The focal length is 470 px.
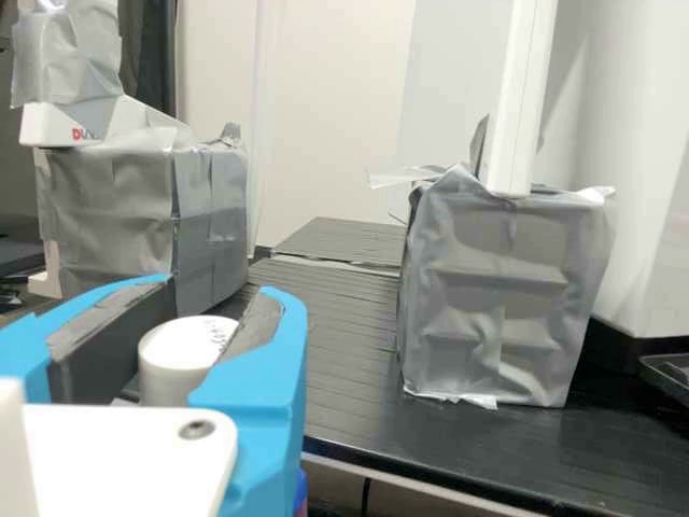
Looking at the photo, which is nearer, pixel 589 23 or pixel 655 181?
pixel 655 181

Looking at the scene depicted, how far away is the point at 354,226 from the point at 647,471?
0.53 m

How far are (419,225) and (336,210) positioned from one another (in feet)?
2.91

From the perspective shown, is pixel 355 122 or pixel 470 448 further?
pixel 355 122

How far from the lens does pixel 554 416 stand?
9.77 inches

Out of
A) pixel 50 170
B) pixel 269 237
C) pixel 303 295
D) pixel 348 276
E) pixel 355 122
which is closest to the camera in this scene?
pixel 50 170

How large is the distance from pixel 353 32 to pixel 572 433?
0.97 meters

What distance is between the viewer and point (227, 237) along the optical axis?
343 mm

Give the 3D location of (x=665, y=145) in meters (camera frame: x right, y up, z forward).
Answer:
(0.156, 0.055, 0.233)

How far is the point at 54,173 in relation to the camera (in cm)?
29.5

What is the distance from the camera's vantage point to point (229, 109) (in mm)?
1115

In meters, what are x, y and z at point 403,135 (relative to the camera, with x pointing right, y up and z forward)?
(0.062, 0.140, 0.534)

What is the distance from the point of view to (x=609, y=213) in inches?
8.95

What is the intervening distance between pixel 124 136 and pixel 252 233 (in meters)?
0.12

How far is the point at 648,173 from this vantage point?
242mm

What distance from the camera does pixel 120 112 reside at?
319 millimetres

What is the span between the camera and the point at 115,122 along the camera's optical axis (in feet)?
1.04

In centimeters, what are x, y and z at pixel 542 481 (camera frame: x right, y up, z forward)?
(8.1, -9.4, 19.9)

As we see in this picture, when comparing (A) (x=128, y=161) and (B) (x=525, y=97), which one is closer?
(B) (x=525, y=97)

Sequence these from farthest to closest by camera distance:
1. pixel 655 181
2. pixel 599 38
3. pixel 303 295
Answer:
pixel 303 295 → pixel 599 38 → pixel 655 181

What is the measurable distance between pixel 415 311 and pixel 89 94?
0.781 feet

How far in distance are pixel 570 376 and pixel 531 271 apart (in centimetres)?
6.2

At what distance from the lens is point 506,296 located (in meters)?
0.24
